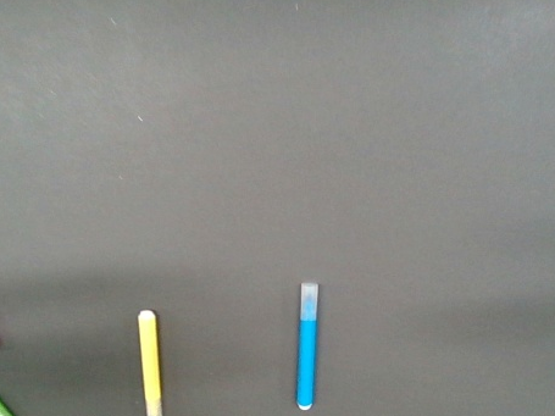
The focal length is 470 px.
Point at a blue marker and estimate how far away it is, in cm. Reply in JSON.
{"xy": [309, 316], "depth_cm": 45.6}
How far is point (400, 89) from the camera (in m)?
0.40
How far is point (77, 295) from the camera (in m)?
0.48
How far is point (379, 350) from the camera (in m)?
0.47
